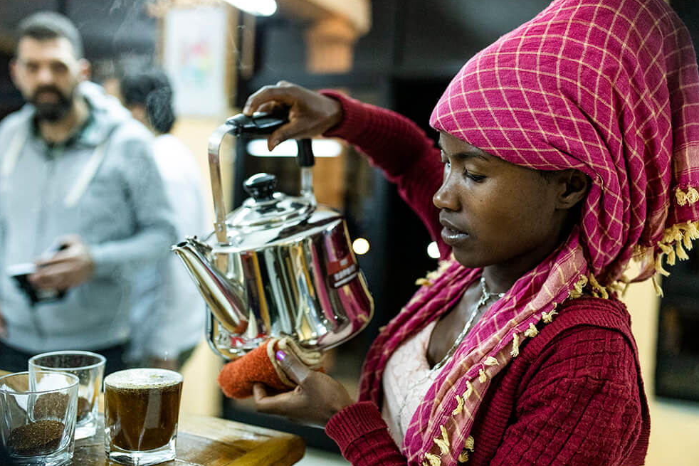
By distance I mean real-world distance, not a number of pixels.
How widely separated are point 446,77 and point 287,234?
171cm

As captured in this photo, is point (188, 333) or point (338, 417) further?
point (188, 333)

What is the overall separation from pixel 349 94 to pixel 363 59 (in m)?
0.16

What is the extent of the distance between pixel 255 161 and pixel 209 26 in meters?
0.62

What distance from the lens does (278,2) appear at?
8.57ft

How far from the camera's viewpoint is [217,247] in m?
0.84

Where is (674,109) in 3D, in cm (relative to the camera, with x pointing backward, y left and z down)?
(-76, -39, -15)

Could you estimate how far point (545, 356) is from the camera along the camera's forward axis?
28.4 inches

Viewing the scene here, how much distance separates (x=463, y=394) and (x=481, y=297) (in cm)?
23

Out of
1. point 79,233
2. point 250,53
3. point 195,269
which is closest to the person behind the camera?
point 195,269

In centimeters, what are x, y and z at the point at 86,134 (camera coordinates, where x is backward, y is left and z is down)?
(-191, 81, -30)

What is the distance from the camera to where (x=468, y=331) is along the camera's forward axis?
0.90 metres

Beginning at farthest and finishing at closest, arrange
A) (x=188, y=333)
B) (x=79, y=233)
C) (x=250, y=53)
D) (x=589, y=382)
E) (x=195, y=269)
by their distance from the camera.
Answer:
(x=250, y=53) > (x=188, y=333) > (x=79, y=233) > (x=195, y=269) > (x=589, y=382)

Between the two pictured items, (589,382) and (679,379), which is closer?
(589,382)

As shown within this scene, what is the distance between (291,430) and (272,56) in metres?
1.65

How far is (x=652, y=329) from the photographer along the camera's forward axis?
210cm

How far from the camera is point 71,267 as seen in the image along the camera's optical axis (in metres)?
1.74

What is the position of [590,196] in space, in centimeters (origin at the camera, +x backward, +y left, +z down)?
(-76, -29, -5)

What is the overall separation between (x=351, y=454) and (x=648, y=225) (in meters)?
0.47

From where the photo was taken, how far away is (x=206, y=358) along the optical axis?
9.29 feet

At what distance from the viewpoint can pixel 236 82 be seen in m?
2.81

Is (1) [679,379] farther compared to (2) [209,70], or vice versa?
(2) [209,70]

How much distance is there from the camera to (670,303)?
2.10 meters
